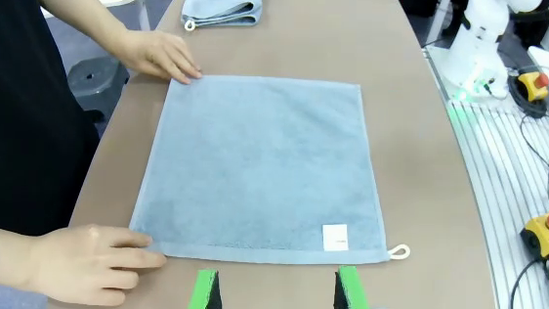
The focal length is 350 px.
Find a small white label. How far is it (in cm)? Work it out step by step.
Position in the image: (335, 234)
Edges: (324, 238), (347, 237)
Size in pixels = sqrt((347 - 324)^2 + (238 - 237)^2) = 23 px
Physical size: about 3.1 cm
Distance from the camera = focal length * physical size / size in pixels = 350 * 3.1 / 23 = 47.2 cm
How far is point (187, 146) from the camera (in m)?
0.524
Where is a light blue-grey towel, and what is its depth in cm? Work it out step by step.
Position in the image: (260, 163)
Edges: (147, 164), (372, 175)
Size in pixels = sqrt((372 - 147)^2 + (175 - 164)^2) = 225 px
Physical size: about 33.3 cm
Distance from the camera = focal length * physical size / size in pixels = 350 * 33.3 / 225 = 51.8 cm
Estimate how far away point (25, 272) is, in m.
0.310
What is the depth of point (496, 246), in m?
0.603
